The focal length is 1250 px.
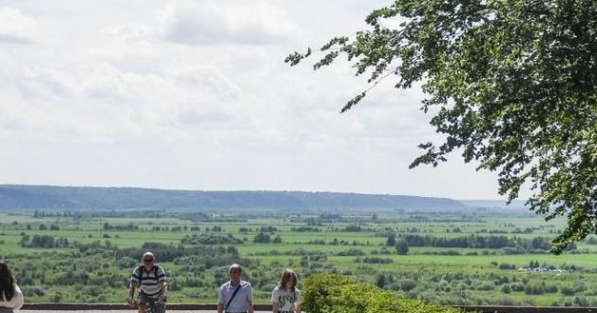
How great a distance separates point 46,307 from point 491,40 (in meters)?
15.9

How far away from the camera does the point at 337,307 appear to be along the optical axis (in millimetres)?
22200

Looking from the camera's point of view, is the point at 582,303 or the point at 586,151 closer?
the point at 586,151

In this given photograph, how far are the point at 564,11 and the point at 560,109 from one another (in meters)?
1.78

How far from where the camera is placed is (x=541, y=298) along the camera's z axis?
239 ft

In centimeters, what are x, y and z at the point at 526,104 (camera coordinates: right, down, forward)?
(286, -66, 1595)

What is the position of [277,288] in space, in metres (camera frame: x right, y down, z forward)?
(-0.29, 1.78, 16.85)

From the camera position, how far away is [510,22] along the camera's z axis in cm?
1532

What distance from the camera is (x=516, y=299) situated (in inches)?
2741

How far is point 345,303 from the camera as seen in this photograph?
22068mm

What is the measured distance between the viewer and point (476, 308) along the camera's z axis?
30.0 m

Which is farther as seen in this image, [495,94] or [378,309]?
[378,309]

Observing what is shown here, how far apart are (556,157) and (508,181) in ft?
5.23

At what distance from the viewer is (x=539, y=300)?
231ft

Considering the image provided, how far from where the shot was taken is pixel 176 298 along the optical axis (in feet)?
200

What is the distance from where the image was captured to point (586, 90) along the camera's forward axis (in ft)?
50.5

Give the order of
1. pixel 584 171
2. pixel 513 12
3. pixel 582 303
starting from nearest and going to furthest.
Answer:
1. pixel 513 12
2. pixel 584 171
3. pixel 582 303

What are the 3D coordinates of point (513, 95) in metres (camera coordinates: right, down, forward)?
(2.64, -0.74, 15.54)

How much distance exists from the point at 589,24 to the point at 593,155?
2.45 meters

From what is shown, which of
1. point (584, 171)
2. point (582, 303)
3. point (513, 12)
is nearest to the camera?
point (513, 12)

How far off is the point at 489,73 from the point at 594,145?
206 cm

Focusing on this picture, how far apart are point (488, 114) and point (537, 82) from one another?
1.33m
